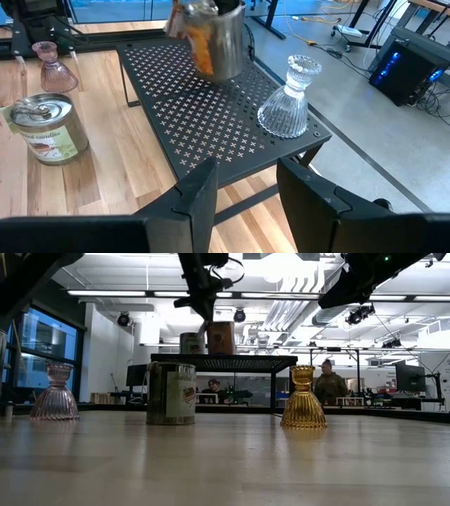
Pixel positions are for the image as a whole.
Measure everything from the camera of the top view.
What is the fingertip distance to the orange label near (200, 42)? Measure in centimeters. About 22.7 cm
